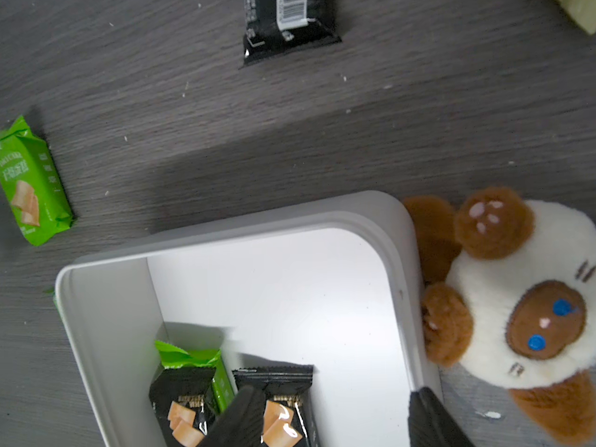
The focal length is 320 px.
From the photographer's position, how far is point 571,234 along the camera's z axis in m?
0.098

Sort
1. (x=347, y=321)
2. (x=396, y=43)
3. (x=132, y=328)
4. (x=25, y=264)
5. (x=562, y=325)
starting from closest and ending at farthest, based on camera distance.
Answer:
(x=562, y=325) < (x=396, y=43) < (x=347, y=321) < (x=132, y=328) < (x=25, y=264)

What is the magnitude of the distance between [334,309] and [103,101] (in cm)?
20.1

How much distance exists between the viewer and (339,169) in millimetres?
166

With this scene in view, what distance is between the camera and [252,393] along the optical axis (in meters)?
0.093

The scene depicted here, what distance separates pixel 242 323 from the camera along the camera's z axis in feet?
0.692

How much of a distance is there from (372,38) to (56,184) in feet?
0.808

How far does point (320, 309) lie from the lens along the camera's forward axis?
18.4cm

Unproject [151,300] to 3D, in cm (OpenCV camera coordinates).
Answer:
(-9.4, 4.7, 22.7)

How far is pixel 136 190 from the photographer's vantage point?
0.784 feet

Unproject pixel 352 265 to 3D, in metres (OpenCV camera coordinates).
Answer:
(0.030, 0.021, 0.169)

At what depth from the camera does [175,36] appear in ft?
0.642

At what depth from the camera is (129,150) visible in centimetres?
23.4

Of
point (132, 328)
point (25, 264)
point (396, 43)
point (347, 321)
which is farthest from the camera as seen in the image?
point (25, 264)

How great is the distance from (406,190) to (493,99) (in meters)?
0.053

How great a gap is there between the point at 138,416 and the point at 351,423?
0.129 m

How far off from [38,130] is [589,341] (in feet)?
1.181

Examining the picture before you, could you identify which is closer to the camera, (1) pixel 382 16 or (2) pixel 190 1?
(1) pixel 382 16

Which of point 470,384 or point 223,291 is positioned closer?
point 470,384

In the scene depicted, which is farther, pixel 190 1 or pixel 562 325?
pixel 190 1

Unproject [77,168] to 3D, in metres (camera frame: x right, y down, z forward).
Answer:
(-0.160, -0.039, 0.262)

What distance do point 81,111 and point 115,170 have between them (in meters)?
0.045

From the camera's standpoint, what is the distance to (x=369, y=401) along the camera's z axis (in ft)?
0.598
